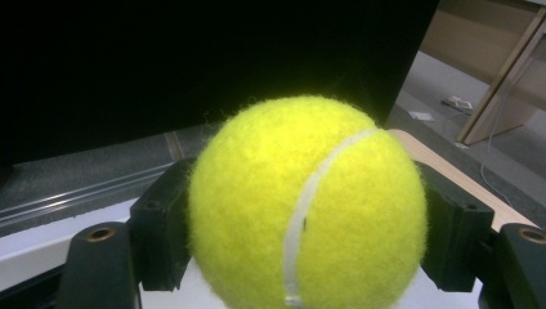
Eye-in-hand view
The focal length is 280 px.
Q1. Let me know the depth of the point at (312, 61). Reply in plain English.
A1. The camera is 1.293 m from the point at (312, 61).

Q2. Assess if the point at (477, 89) is at a larger distance from the camera than the fuzzy yellow tennis ball @ (308, 205). (Y/N)
A2. Y

Q3. How far back from the lens is the point at (164, 54)? Reply in plain English.
A3. It's roughly 1.064 m from the lens.

Q4. What distance is the point at (264, 222) from the camera at? Reply in plain English.
A4. It's 0.062 m away.

